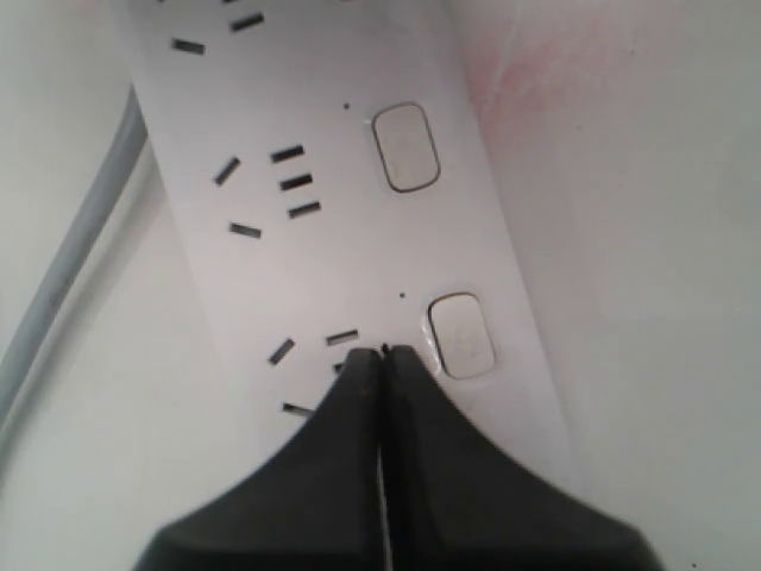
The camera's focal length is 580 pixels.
Point the gripper at the power strip @ 320,94: going by the camera picture, up or down?
Answer: up
In the approach direction, what's the distance between the fingertips and the power strip @ 320,94?
Answer: 0.7 inches
Relative to the gripper, how far over to the left or right is the power strip @ 320,94?
Answer: 0.5 inches to the left
